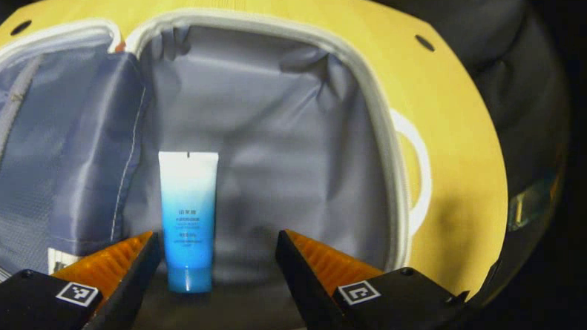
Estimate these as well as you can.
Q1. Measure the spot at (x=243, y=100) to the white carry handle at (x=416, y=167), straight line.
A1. 22.5 cm

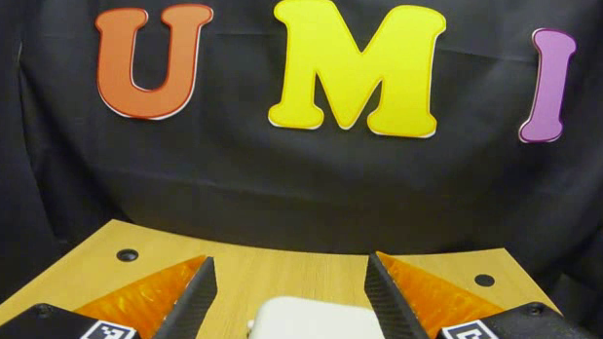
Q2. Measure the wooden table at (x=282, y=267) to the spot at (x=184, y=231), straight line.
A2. 26.2 cm

